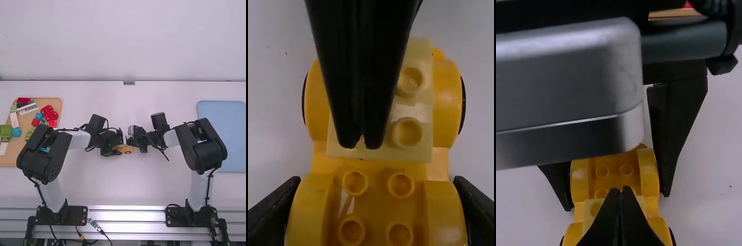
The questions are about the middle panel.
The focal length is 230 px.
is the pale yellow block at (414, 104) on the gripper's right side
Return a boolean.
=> true
